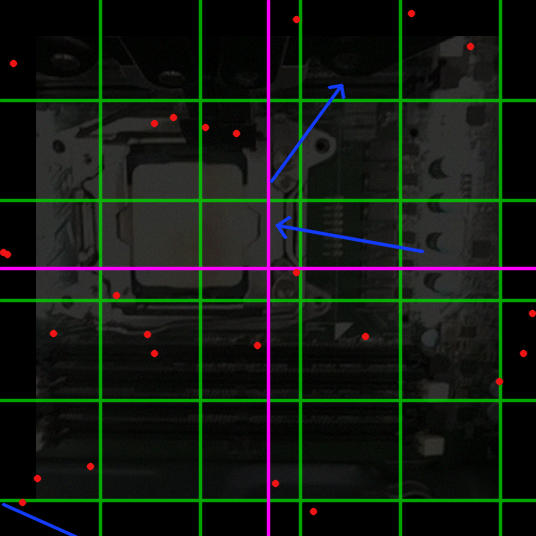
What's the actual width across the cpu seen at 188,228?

roughly 4.6cm

